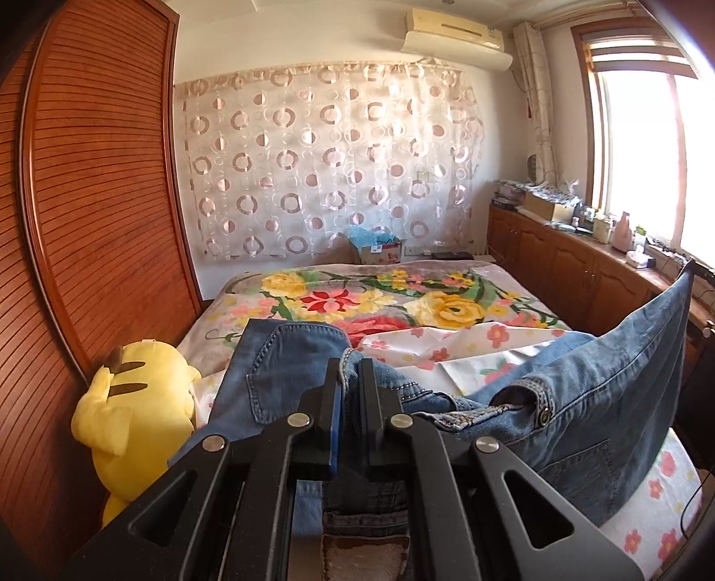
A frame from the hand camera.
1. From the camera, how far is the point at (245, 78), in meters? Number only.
1.379
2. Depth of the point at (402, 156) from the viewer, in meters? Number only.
1.771
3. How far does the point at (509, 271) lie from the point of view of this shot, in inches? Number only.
74.0
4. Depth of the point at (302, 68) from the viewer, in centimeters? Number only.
140.1
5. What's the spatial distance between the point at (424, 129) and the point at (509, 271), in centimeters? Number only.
124.0
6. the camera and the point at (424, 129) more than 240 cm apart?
no
